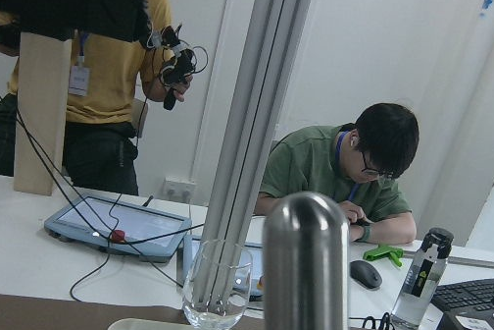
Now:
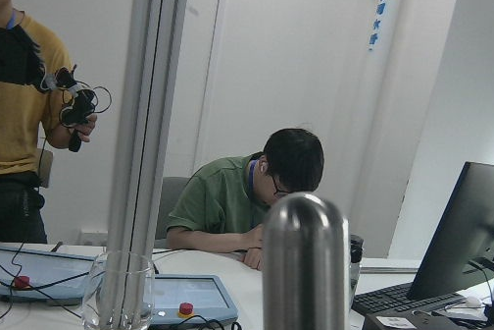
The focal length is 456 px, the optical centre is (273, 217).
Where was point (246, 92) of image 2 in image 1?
[340, 54]
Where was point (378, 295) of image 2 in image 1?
[458, 289]
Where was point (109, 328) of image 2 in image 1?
[204, 311]
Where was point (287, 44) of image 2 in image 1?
[390, 4]
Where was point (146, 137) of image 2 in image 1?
[255, 125]
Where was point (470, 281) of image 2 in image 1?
out of view
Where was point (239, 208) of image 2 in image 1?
[323, 180]
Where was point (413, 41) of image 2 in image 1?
out of view
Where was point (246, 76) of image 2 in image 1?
[342, 36]
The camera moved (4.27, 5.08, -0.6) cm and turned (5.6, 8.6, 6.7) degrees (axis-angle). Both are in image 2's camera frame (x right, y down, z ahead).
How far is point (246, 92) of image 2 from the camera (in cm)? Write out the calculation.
Match in image 1: (340, 54)
Lens distortion: small
With the camera's turn undone = (340, 54) rotated by (-5.6, -8.6, -6.7) degrees = (254, 101)
Shift in y = 101 - 92 = 9 px, too small to triangulate
Estimated depth ≈ 253.0 cm
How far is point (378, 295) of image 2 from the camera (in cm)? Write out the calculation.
Match in image 1: (458, 289)
Lens distortion: small
With the camera's turn undone = (458, 289) rotated by (-5.6, -8.6, -6.7) degrees = (394, 313)
Shift in y = 313 - 295 = 18 px
Pixels from centre = 313 - 217 = 96 px
Depth = (focal length · move down - pixels from centre · move ahead) / shift = (456 · 5.08 - 96 · (-0.6)) / 18 = (2316.48 - (-57.6)) / 18 = 2374.08 / 18 = 131.9 cm
